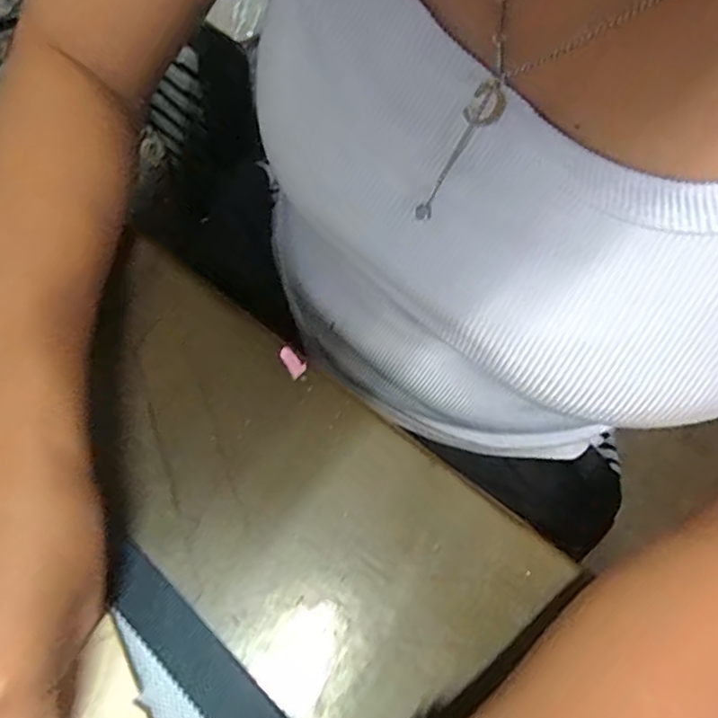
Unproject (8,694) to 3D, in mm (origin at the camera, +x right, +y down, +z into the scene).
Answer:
(-112, 107, 181)

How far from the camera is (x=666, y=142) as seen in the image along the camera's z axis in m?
0.18

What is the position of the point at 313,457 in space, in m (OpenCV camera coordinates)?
(-0.024, 0.049, 0.301)

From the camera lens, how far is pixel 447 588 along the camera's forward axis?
28.8cm

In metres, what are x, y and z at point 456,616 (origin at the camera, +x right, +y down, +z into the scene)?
(0.043, 0.118, 0.284)

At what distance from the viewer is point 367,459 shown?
0.30m

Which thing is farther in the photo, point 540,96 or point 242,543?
point 242,543

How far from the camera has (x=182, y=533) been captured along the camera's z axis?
0.918 ft

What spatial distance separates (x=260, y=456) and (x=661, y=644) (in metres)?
0.18

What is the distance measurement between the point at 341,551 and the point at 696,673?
0.14 m

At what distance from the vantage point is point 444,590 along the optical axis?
288mm

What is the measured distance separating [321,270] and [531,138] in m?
0.15

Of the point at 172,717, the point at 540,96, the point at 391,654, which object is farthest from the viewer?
the point at 391,654

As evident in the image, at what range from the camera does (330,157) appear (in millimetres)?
255

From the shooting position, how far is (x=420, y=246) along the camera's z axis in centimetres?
24.5

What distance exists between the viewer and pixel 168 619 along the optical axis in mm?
264

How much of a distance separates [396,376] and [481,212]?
0.534 feet

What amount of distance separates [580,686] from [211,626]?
15.1cm

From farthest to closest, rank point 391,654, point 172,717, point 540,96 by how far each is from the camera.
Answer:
point 391,654 → point 172,717 → point 540,96

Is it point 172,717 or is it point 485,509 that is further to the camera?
point 485,509

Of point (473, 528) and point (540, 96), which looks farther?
point (473, 528)

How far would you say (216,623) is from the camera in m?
0.27

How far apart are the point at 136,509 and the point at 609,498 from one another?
0.35 meters
